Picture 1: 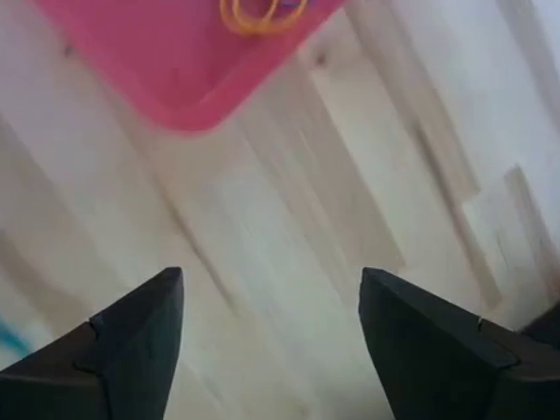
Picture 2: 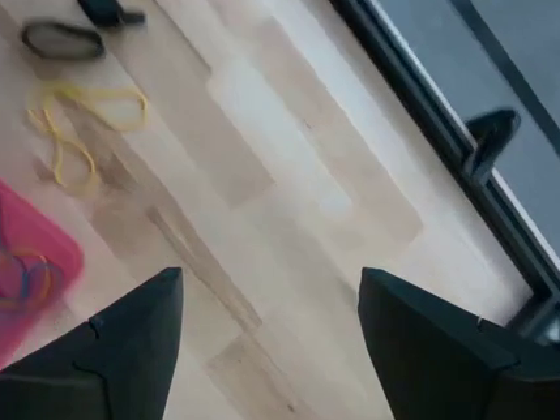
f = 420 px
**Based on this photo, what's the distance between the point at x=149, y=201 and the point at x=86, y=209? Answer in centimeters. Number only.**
4.5

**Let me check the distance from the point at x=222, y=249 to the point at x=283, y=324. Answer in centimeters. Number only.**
7.5

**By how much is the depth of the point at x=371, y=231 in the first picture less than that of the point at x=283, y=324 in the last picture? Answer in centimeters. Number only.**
9.1

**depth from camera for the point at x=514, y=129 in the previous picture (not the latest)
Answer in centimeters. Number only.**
25.5

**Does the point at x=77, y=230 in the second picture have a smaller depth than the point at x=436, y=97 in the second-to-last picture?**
No.

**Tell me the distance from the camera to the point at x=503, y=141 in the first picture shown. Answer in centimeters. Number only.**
25.4

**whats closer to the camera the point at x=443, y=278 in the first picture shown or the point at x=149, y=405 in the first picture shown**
point at x=149, y=405 in the first picture shown

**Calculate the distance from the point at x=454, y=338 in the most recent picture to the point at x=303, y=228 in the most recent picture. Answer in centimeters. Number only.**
27.4

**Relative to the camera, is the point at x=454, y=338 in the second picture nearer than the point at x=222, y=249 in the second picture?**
Yes.

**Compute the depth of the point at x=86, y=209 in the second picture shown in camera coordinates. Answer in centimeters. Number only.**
29.2

